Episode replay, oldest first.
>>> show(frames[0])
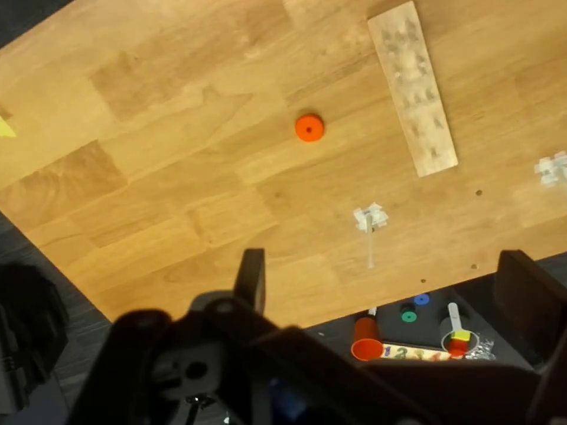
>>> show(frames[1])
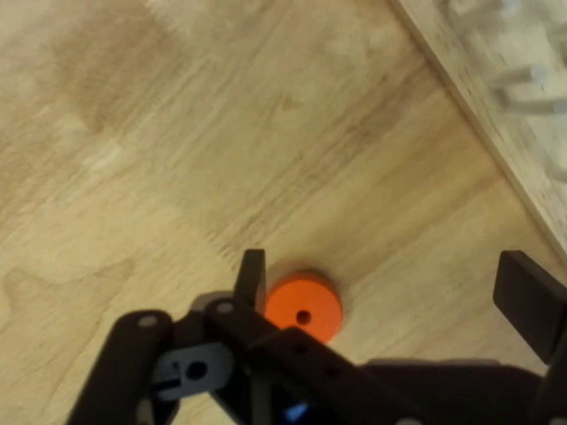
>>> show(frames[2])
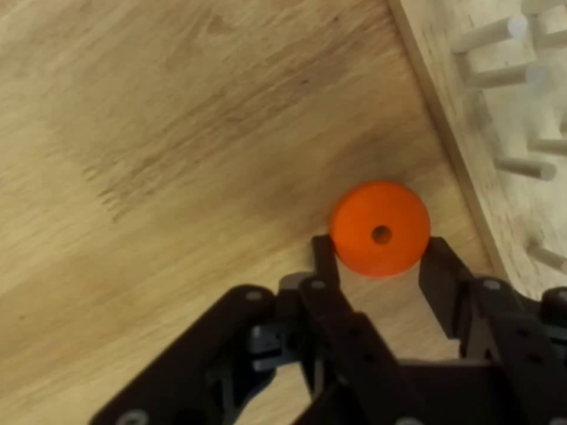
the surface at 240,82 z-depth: 158 millimetres
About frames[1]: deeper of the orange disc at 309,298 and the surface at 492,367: The orange disc at 309,298
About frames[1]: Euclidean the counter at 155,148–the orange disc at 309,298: 97 millimetres
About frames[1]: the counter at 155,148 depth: 196 millimetres
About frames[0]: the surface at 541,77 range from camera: 508 millimetres
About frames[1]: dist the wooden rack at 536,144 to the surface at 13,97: 224 millimetres
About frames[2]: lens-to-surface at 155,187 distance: 164 millimetres
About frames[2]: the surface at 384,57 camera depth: 160 millimetres
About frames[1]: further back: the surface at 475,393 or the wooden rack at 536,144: The wooden rack at 536,144
